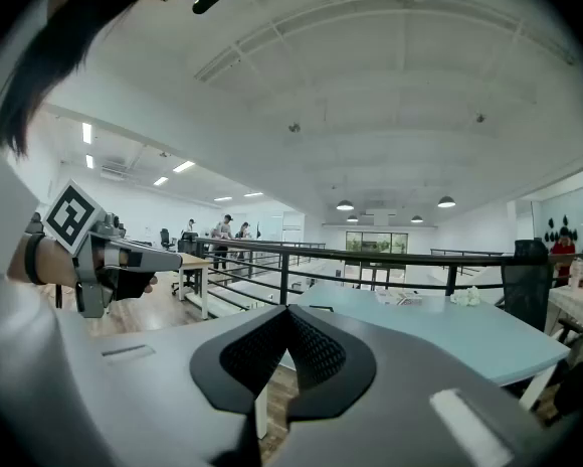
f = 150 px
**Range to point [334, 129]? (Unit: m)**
2.90 metres.

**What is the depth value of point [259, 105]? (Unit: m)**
2.27 metres.

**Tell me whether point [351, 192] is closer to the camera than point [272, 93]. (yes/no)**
No.

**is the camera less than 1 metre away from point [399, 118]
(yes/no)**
No.

